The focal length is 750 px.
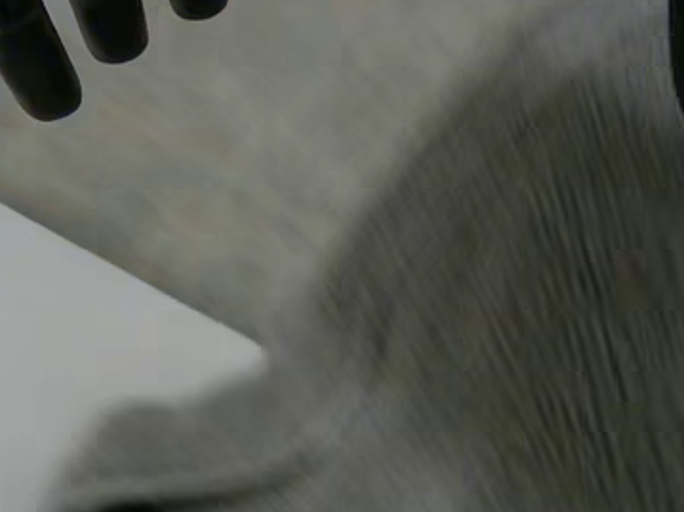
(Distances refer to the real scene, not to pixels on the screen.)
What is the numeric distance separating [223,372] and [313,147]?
0.17 m

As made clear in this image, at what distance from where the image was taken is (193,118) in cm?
51.8

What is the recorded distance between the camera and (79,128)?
50.5 centimetres

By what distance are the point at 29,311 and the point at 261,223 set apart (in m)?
0.18

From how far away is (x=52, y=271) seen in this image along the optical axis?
0.46m

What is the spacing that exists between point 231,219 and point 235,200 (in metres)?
0.01

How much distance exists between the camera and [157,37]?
49.8 centimetres

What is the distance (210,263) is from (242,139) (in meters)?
0.09

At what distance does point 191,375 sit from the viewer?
46.3cm

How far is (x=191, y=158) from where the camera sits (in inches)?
20.71

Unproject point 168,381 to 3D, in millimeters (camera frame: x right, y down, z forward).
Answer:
(-103, 75, 442)

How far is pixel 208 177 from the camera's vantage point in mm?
532

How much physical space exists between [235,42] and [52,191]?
161 mm

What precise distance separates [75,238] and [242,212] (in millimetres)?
119

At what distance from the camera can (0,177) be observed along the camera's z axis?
50.6 cm

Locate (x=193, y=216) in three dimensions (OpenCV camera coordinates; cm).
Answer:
(-10.6, -2.8, 53.8)

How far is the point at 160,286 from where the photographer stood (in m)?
0.55

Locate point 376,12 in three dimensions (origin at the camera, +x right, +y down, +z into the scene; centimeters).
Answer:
(2.4, -16.7, 52.0)
